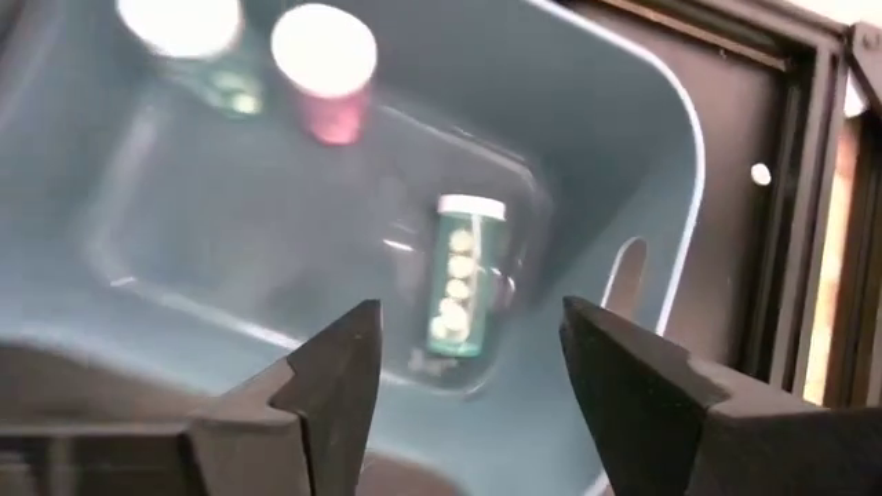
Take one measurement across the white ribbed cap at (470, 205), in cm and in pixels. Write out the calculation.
Actual size: about 2.8 cm
Edge pixels: (439, 202), (505, 210)
Apparent size = sqrt((505 - 439)^2 + (210 - 202)^2) = 66 px
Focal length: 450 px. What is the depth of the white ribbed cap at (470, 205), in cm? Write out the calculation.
Depth = focal length * actual size / apparent size = 450 * 2.8 / 66 = 19.1 cm
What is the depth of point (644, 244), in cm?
15.1
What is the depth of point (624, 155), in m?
0.159
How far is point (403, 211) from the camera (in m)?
0.195
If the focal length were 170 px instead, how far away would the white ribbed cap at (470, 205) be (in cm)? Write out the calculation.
Depth = focal length * actual size / apparent size = 170 * 2.8 / 66 = 7.2 cm
